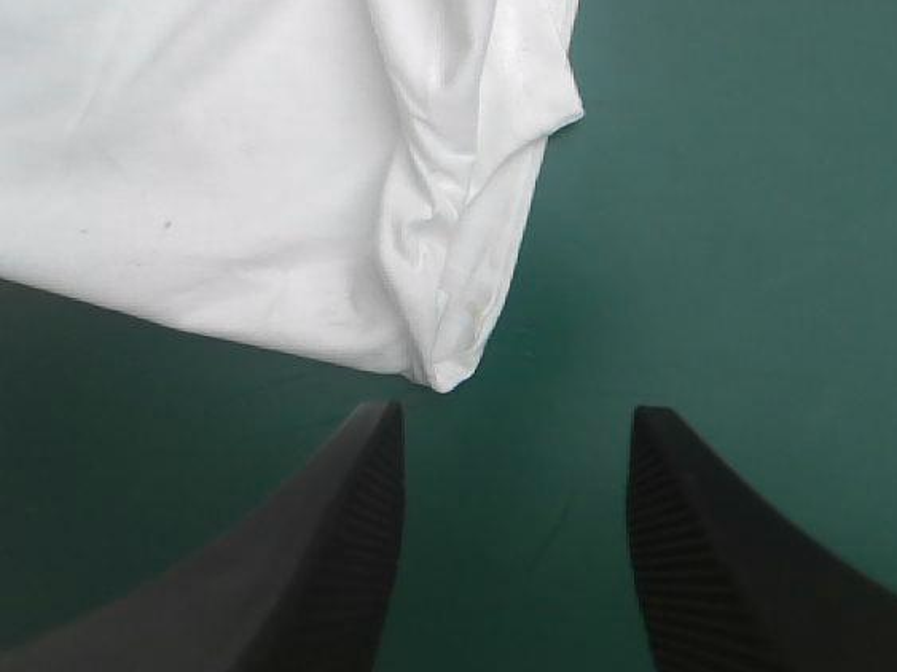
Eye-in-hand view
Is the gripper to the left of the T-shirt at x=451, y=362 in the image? no
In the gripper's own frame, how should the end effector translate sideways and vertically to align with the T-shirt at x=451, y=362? 21 mm left, 56 mm down
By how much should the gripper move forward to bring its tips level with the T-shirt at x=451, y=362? approx. 135 mm
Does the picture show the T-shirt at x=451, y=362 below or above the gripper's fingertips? above
